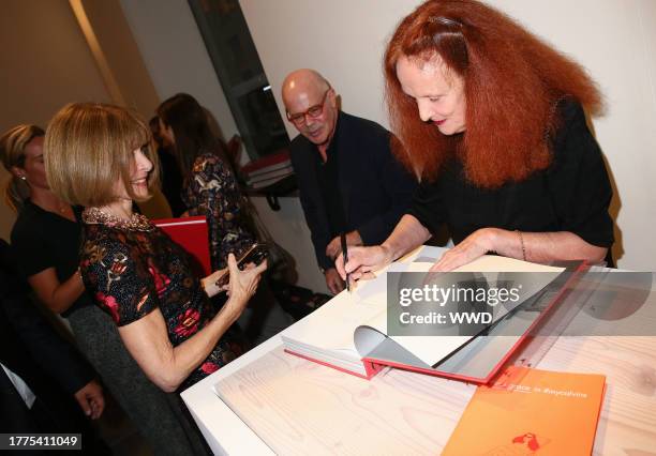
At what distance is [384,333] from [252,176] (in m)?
2.78

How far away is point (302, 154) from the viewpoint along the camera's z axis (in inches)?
87.5

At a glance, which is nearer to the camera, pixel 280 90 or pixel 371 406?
pixel 371 406

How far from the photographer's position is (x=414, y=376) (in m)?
0.78

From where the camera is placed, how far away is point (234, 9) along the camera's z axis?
11.0 feet

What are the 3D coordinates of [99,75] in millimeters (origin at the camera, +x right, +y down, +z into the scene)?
(-2496, -1666, 4629)

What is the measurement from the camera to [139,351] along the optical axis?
3.65ft

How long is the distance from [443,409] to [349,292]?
0.43 m

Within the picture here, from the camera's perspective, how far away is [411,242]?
1429 mm

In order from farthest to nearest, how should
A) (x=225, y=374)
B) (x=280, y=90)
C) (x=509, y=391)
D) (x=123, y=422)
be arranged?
(x=123, y=422) > (x=280, y=90) > (x=225, y=374) > (x=509, y=391)

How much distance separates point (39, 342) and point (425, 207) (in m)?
1.51

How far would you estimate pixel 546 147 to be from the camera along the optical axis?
3.47 feet

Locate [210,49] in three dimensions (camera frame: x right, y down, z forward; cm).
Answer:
(-103, -156, 371)

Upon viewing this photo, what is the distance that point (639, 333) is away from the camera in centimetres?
71

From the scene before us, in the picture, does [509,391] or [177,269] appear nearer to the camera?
[509,391]

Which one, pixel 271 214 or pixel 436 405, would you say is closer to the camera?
pixel 436 405

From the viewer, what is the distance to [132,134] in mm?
1256

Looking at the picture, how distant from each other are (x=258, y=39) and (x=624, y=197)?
1973 mm

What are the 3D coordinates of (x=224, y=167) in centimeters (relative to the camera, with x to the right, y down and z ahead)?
(-53, -31, 216)

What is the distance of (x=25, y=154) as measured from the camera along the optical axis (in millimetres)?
1983

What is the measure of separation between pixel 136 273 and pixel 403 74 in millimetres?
876

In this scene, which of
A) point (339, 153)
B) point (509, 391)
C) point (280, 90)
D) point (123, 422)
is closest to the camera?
point (509, 391)

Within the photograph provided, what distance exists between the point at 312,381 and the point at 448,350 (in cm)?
30
